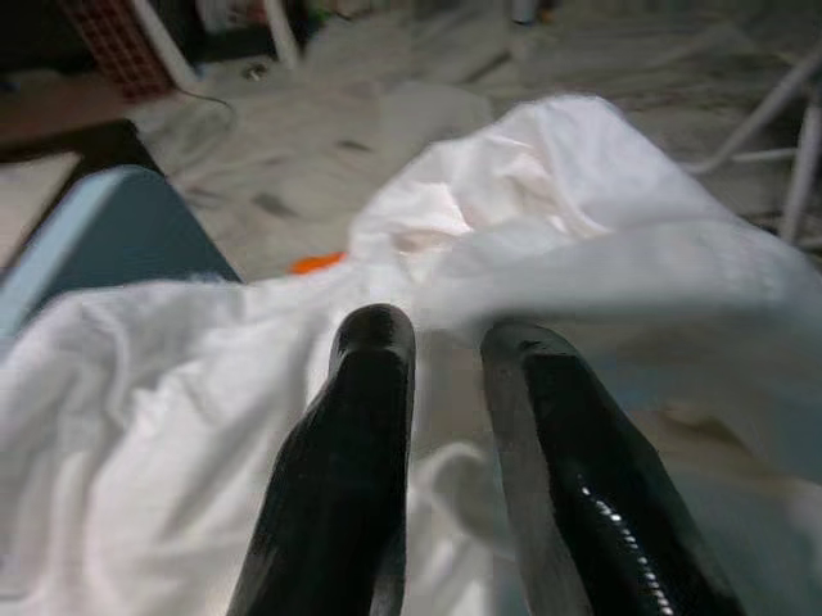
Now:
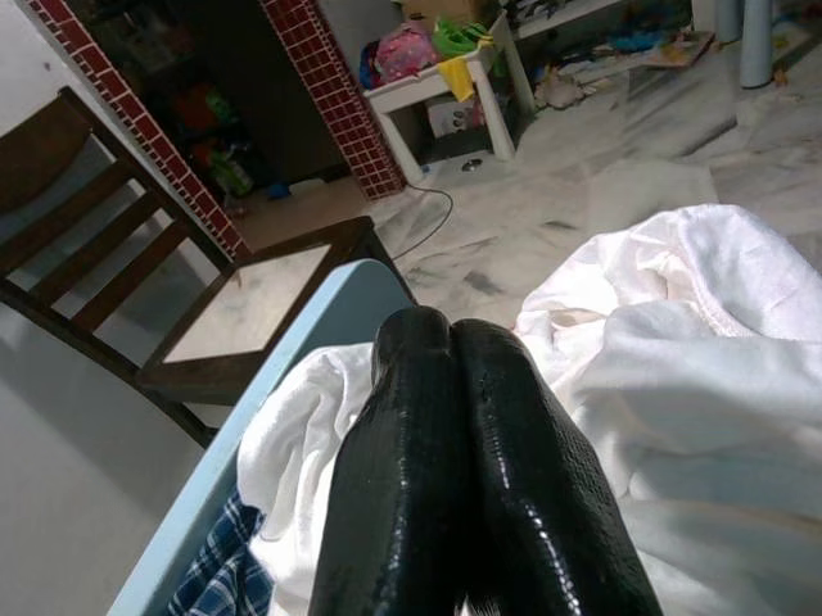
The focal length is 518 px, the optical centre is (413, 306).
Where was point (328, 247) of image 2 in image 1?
[74, 158]
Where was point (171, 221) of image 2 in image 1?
out of view
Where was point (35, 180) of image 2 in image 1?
out of view
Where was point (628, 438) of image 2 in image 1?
hidden
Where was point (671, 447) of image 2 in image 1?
hidden
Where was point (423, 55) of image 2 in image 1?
out of view
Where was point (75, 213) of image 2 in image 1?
out of view
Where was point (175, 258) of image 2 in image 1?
out of view
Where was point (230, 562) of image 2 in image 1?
out of view
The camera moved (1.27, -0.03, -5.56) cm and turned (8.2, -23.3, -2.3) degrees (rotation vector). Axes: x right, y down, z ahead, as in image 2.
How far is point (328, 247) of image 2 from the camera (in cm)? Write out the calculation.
Same point in image 1: (74, 158)
Lens distortion: small
With the camera's turn undone = (74, 158) rotated by (-8.2, 23.3, 2.3) degrees = (331, 245)
Disparity in x = 331 - 328 = 3 px, too small to triangulate
Estimated depth: about 92.7 cm
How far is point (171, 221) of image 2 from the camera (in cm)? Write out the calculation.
Same point in image 1: out of view, so can't triangulate
Estimated depth: about 104.4 cm
